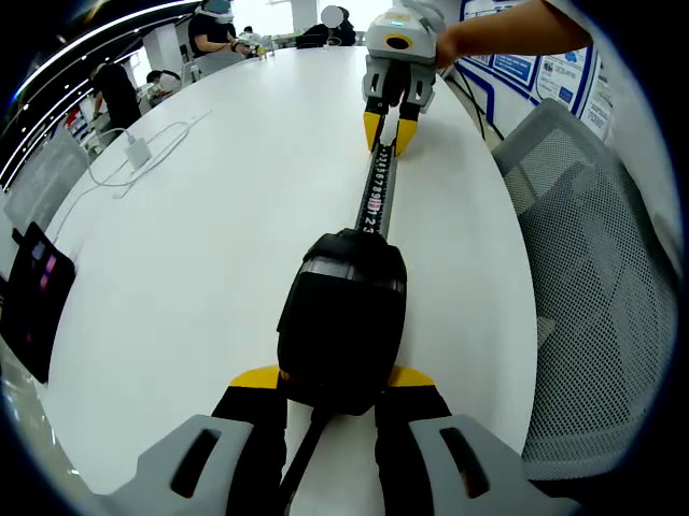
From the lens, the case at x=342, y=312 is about 2.7 inches away.
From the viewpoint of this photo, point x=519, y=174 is 9.7 inches away.
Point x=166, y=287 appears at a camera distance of 6.7 inches.
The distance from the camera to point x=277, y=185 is 9.1 inches.
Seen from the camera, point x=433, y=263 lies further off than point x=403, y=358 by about 1.5 inches.
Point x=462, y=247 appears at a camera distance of 7.4 inches.
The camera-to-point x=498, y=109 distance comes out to 70.6 inches.
